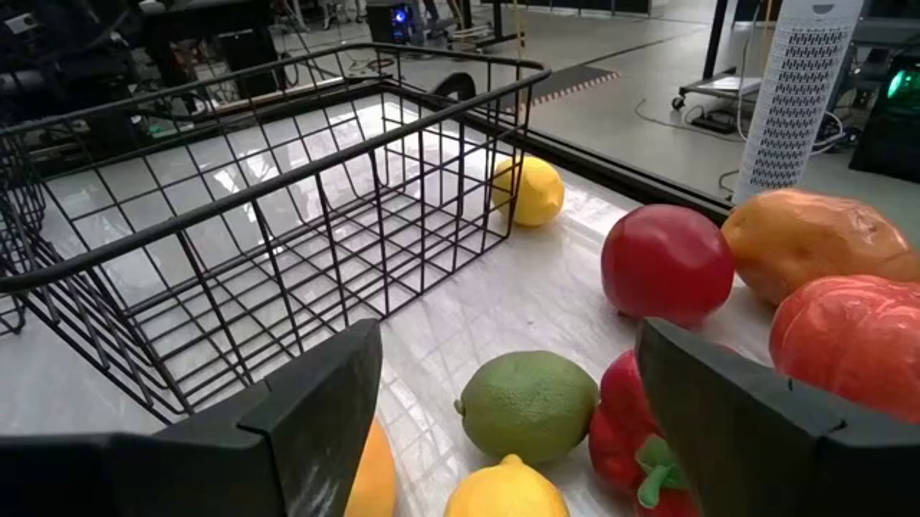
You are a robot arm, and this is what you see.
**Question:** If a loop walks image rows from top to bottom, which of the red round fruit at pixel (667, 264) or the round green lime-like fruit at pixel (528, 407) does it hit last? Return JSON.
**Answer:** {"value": "the round green lime-like fruit"}

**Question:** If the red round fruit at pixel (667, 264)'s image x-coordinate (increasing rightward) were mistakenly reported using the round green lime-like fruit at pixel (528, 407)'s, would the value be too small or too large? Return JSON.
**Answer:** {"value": "too small"}

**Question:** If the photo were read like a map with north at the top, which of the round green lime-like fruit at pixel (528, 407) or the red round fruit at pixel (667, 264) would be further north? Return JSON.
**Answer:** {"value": "the red round fruit"}

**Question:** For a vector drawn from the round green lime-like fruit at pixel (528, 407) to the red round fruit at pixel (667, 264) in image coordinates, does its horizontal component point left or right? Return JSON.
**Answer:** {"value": "right"}

